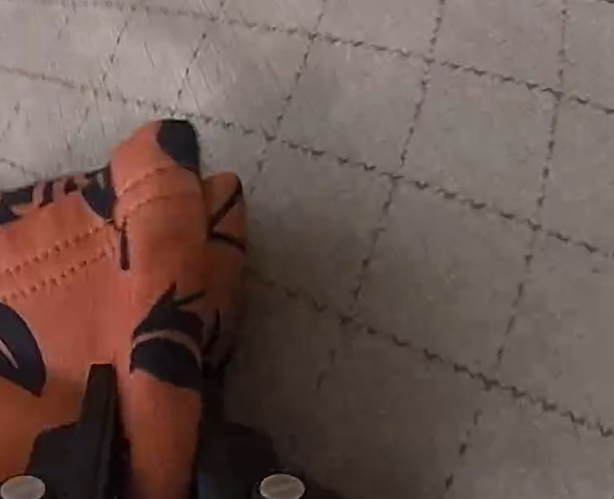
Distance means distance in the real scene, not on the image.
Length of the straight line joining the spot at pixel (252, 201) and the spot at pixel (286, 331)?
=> 3.3 centimeters
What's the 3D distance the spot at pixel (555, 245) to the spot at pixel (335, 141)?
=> 5.6 centimeters
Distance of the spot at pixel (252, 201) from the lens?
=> 13.3 centimeters
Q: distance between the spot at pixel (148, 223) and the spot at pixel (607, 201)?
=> 9.6 centimeters
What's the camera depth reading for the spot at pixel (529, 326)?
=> 10.6 centimeters
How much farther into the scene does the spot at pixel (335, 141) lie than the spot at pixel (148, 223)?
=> 2.5 centimeters
